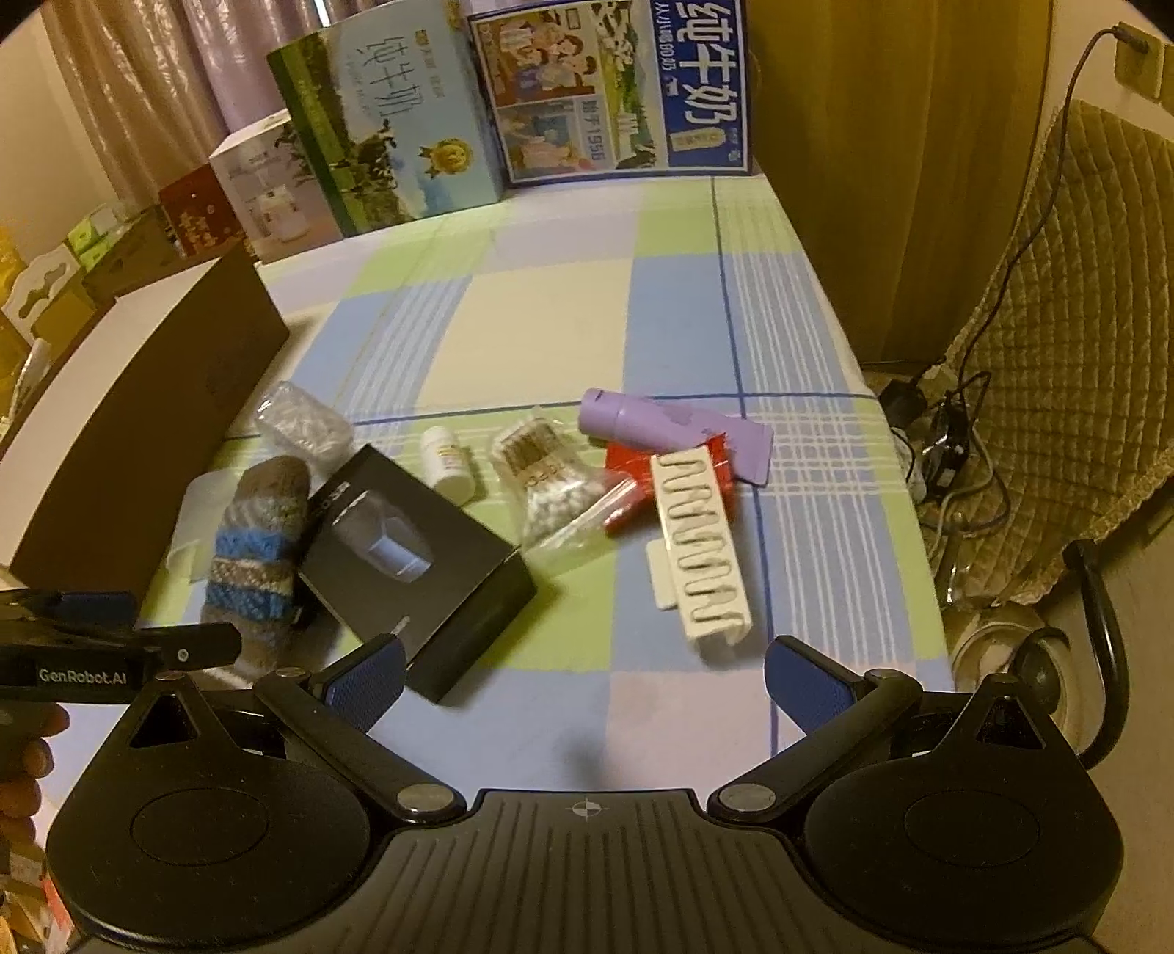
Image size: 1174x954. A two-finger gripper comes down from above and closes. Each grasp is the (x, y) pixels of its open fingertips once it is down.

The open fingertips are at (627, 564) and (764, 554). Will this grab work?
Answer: Yes

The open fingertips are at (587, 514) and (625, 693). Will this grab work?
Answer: No

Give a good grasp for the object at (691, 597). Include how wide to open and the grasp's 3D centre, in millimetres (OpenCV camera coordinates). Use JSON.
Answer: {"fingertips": [[645, 578], [750, 557]], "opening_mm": 50, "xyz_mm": [52, 28, 247]}

